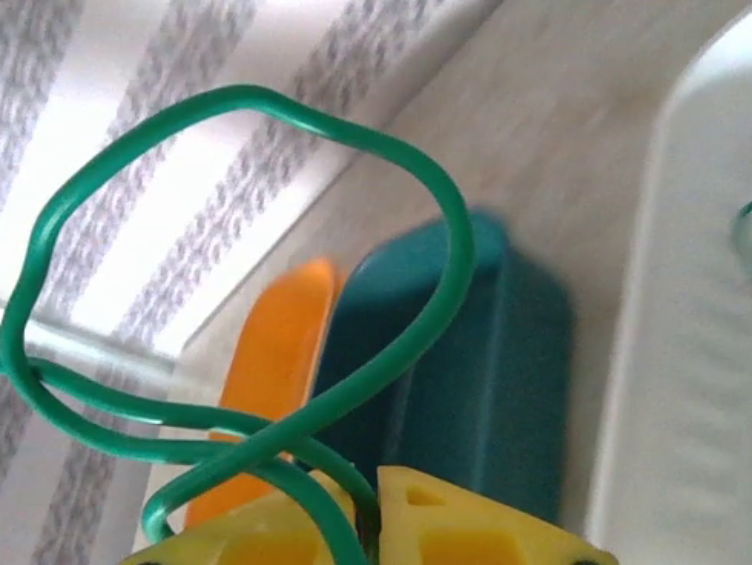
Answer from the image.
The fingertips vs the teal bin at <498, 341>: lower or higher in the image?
lower
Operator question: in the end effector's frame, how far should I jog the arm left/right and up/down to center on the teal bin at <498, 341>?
right by 6.4 centimeters, down by 7.4 centimeters
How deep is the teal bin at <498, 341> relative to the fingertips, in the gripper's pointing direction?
16.1 centimeters
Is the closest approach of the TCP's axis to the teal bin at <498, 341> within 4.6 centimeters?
no
